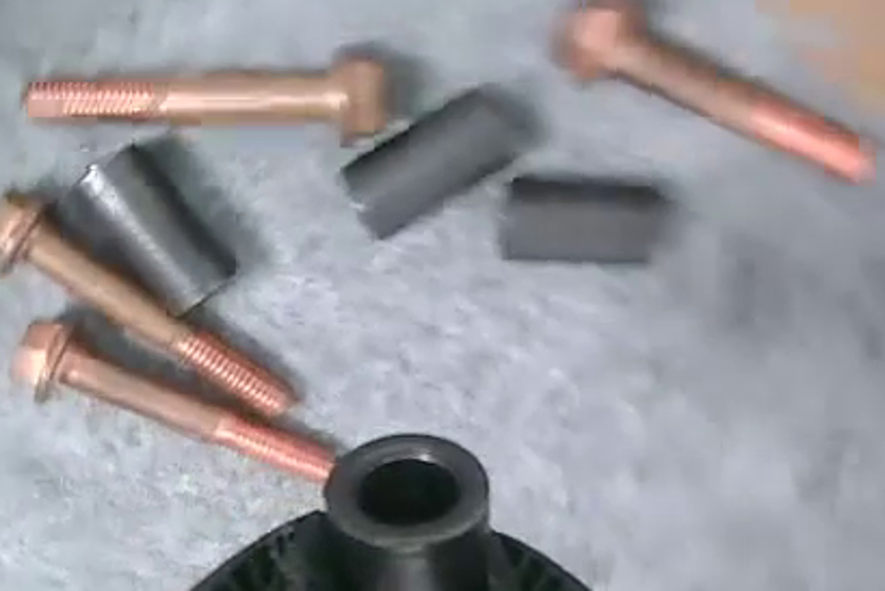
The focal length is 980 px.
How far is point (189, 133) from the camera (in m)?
0.21
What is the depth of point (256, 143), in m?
0.22
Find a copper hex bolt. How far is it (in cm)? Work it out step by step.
Position in the image: (46, 360)
Opposite edges: (15, 351), (305, 437)
Size in pixels = sqrt((305 - 15)**2 + (437 - 351)**2) = 302 px
Physical size ~ 6.8 cm
Distance = focal length * physical size / size in pixels = 980 * 6.8 / 302 = 22.1 cm
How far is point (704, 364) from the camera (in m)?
0.24
